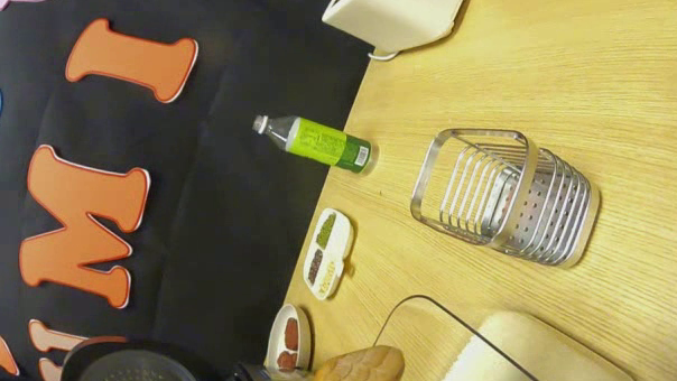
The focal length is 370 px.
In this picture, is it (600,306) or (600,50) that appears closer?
(600,306)

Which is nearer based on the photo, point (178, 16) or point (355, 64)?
point (178, 16)

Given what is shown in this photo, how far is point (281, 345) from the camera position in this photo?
72.0 cm

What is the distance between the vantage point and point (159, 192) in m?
0.724

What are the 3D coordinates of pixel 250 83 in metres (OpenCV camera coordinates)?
(-0.194, -0.274, 0.751)

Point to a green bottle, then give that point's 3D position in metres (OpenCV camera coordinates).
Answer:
[318, 142], at (-0.030, -0.084, 0.548)

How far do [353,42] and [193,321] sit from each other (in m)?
0.876

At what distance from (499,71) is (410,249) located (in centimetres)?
26.1

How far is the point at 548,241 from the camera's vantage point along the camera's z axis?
0.202m

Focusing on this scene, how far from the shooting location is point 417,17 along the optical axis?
1.417ft

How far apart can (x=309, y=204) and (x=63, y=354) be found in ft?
2.750

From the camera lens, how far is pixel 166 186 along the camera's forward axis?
0.727 metres

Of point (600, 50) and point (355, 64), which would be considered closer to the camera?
point (600, 50)

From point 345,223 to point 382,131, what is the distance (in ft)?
0.625

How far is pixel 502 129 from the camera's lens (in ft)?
1.074

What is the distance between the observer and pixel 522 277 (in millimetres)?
253

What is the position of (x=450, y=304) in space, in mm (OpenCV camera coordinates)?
(109, 124, 321)

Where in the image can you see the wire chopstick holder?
[509, 195]

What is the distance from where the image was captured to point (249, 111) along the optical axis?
30.04 inches
